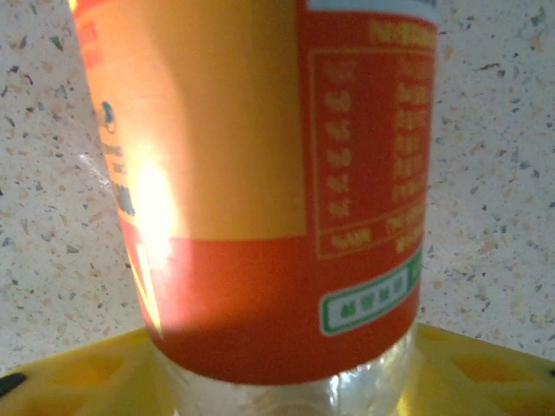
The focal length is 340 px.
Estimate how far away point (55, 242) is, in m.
0.102
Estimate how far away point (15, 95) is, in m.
0.092
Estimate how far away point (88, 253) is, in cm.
10.3
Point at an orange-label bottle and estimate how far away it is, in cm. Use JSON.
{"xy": [264, 123], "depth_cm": 3.7}
